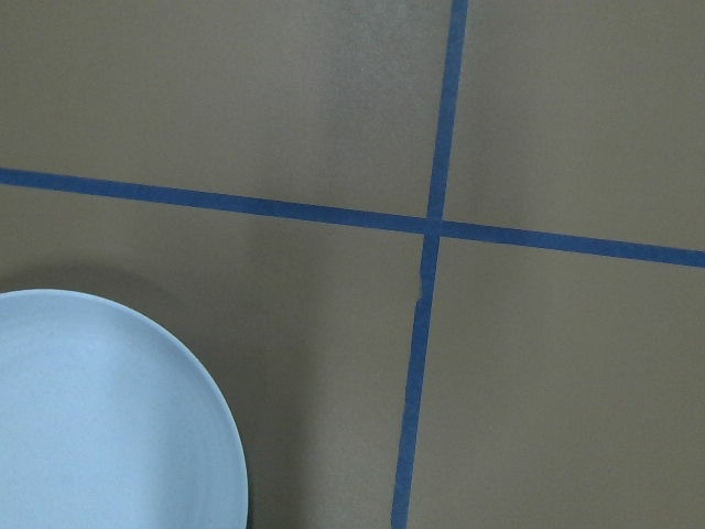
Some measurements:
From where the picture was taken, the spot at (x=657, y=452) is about 0.310 meters away.
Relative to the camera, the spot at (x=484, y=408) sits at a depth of 0.309 meters.
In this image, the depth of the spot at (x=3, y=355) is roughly 0.298 meters.
